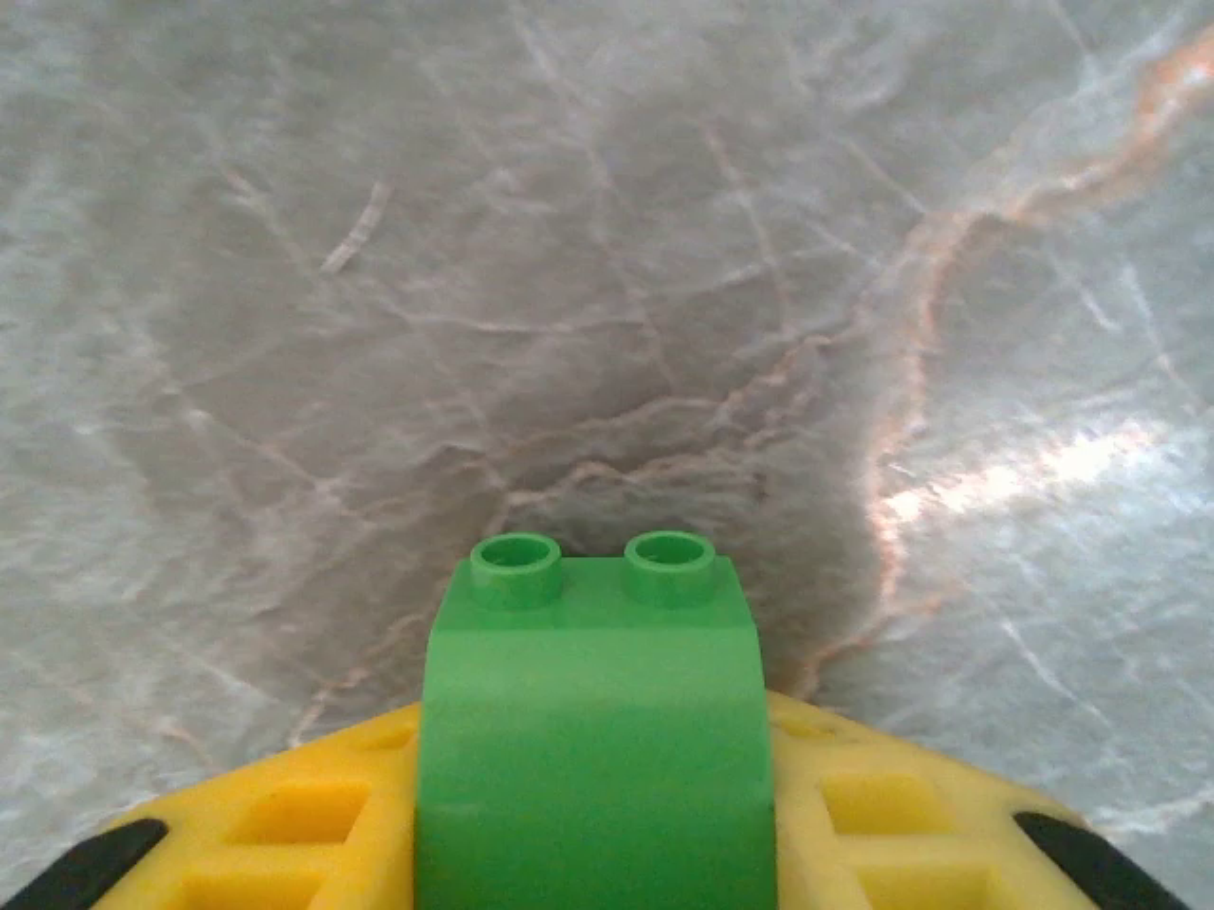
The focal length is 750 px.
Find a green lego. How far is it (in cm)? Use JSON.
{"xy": [596, 740], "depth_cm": 6.5}
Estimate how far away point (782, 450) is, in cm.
8.4
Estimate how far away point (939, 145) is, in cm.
7.3
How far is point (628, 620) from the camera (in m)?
0.070
